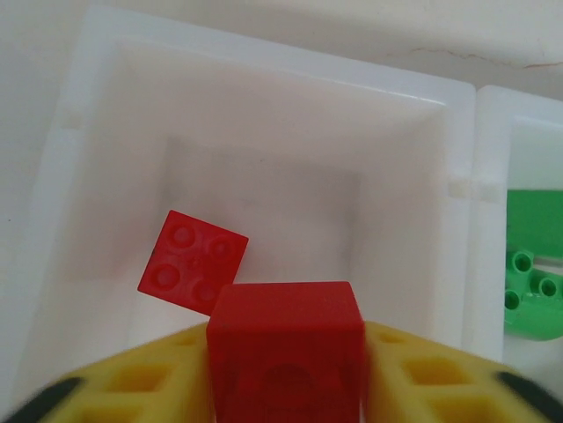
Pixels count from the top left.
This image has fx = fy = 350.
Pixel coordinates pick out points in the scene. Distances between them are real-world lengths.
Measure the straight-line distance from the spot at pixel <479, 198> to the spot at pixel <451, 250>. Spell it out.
eighteen millimetres
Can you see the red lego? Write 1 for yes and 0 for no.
1
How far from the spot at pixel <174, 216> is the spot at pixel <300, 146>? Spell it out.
sixty-four millimetres
